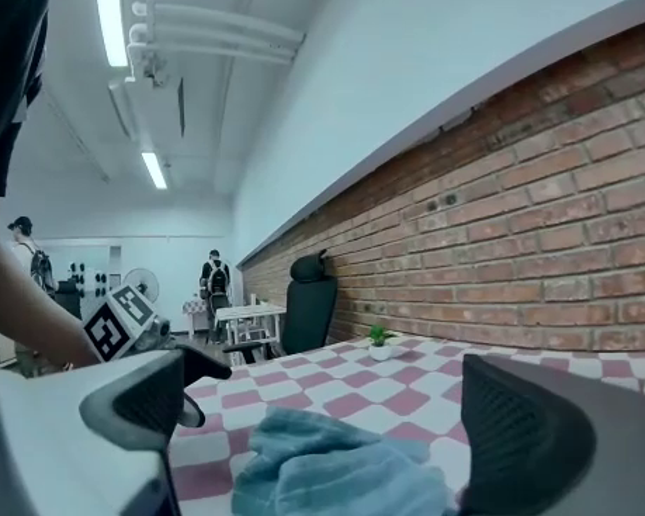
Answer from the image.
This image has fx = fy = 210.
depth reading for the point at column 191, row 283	3.93 m.
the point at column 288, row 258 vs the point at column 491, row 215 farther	The point at column 288, row 258.
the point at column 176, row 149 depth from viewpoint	2.78 m.
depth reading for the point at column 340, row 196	1.13 m.
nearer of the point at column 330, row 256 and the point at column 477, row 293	The point at column 477, row 293.
